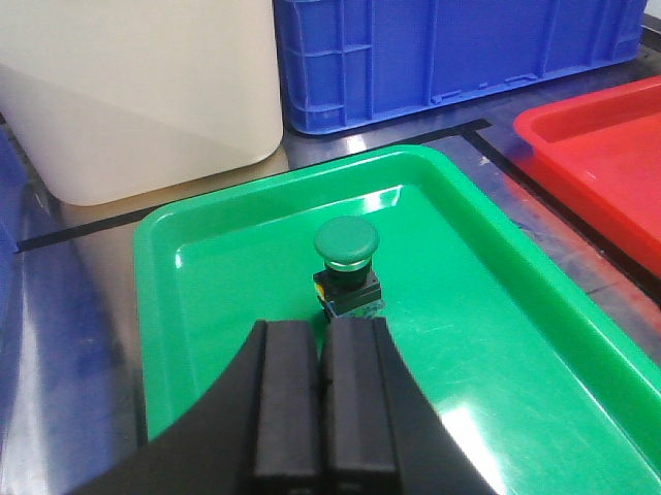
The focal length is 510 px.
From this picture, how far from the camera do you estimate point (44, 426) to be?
0.309 m

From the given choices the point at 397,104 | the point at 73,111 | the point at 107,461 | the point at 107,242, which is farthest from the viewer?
the point at 397,104

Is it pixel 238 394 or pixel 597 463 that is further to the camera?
pixel 597 463

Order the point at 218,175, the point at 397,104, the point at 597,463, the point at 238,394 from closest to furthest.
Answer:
the point at 238,394
the point at 597,463
the point at 218,175
the point at 397,104

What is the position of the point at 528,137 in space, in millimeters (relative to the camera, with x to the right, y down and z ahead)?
(182, -77, 445)

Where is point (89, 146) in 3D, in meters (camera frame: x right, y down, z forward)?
(-0.189, -0.066, 0.425)

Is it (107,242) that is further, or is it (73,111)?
(107,242)

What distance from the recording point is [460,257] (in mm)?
380

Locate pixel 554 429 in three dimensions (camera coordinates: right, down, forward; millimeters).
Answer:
(127, 110, 278)

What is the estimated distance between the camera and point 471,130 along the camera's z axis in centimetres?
51.9

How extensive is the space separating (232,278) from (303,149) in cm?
18.5

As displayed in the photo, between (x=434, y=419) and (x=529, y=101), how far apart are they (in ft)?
1.773

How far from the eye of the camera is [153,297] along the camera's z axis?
0.339 meters

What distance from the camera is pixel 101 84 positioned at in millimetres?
394

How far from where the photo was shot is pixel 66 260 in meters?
0.420

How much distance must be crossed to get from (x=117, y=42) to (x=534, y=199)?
1.151ft

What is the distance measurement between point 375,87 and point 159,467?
486 mm

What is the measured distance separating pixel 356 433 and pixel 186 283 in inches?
12.85

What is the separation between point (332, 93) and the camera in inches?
19.85

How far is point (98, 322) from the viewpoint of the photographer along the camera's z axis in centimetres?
36.7

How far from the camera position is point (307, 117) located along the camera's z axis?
0.512 metres

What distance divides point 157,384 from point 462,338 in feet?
0.612

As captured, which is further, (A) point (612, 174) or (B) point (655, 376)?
(A) point (612, 174)
